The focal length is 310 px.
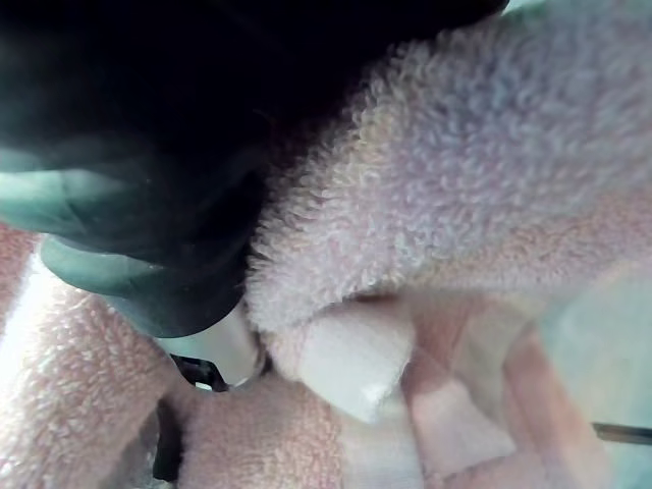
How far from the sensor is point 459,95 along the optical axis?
6.3 centimetres

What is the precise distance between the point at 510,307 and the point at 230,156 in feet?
0.429

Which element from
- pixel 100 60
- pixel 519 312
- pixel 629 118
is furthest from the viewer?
pixel 519 312

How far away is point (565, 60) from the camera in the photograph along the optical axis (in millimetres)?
57

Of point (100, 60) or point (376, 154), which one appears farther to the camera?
point (376, 154)

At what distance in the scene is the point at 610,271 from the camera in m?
0.082

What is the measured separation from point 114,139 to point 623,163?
0.097 meters

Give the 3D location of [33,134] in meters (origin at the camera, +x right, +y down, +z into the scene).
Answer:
(-0.037, -0.016, 0.040)

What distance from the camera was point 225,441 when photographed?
0.087 meters

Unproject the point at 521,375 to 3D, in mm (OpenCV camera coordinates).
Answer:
(93, 55, 139)

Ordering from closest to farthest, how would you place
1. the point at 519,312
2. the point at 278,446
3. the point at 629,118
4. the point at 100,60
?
the point at 100,60, the point at 629,118, the point at 278,446, the point at 519,312

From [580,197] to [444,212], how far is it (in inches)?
1.21

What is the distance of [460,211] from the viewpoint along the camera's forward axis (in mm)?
70

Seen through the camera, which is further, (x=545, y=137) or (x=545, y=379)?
(x=545, y=379)

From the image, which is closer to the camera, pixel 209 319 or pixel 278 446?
pixel 209 319

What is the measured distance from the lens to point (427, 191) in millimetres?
69

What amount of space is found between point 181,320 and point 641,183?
105 mm

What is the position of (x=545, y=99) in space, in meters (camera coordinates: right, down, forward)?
(0.046, -0.031, 0.061)

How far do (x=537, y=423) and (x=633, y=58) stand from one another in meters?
0.144

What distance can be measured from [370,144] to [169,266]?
0.049m

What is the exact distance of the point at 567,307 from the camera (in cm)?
14.7

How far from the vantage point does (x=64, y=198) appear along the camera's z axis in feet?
0.158

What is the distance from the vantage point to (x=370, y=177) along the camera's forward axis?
0.226 ft
